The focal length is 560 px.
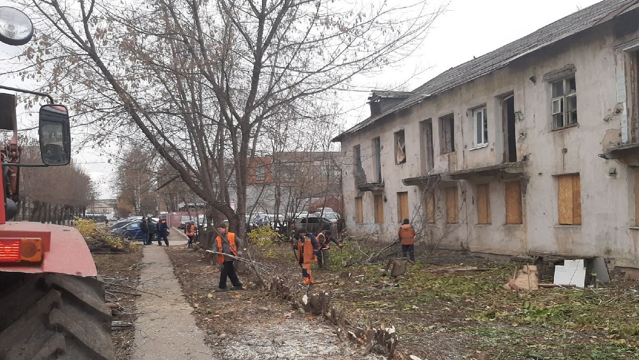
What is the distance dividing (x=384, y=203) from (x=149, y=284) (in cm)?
1477

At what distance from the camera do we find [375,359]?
6.11 m

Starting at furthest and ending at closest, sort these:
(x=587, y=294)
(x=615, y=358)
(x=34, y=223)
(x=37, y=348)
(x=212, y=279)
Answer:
(x=212, y=279)
(x=587, y=294)
(x=615, y=358)
(x=34, y=223)
(x=37, y=348)

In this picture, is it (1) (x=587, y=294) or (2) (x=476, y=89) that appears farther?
(2) (x=476, y=89)

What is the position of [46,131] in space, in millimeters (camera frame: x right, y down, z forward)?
(-1798, -319, 3689)

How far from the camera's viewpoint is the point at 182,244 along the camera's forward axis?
32781 mm

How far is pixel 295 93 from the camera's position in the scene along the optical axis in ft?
44.9

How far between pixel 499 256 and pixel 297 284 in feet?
27.6

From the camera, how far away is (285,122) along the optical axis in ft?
48.2

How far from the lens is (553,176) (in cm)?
1509

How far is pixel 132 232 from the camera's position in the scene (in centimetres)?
3606

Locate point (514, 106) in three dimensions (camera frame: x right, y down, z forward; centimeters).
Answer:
(575, -215, 1653)

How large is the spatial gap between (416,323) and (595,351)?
2.59 meters

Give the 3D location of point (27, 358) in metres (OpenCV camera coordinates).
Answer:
(-1.60, 0.97, 3.07)

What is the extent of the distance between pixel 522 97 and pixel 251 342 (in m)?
12.2

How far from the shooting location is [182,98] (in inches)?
591

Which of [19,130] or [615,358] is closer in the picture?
[615,358]

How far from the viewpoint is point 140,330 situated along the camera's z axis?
25.0 feet

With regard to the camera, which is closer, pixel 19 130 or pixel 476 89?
pixel 19 130

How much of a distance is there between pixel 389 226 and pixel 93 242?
1264 cm

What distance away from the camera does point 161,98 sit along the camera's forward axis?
46.5 feet

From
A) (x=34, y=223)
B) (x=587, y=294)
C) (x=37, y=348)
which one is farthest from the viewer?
(x=587, y=294)

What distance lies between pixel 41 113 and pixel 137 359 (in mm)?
3572
